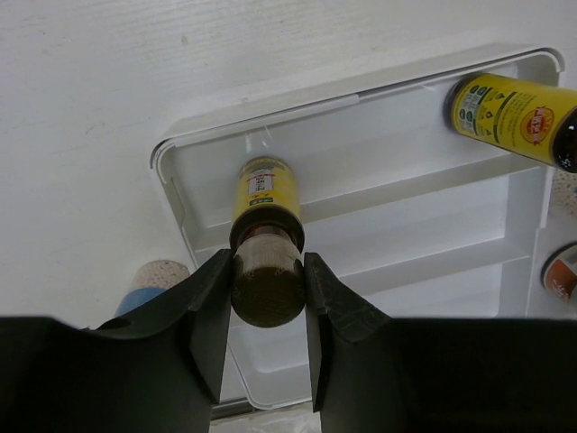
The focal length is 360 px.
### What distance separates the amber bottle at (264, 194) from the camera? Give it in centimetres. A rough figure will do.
~18 cm.

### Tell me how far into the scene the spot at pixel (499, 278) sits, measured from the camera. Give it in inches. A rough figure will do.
~13 in.

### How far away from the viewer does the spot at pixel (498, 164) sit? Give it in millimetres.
~285 mm.

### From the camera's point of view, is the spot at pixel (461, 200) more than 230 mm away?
Yes.

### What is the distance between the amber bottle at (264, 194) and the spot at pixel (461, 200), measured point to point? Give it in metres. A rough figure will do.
~0.20 m.

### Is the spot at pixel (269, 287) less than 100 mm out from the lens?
No.

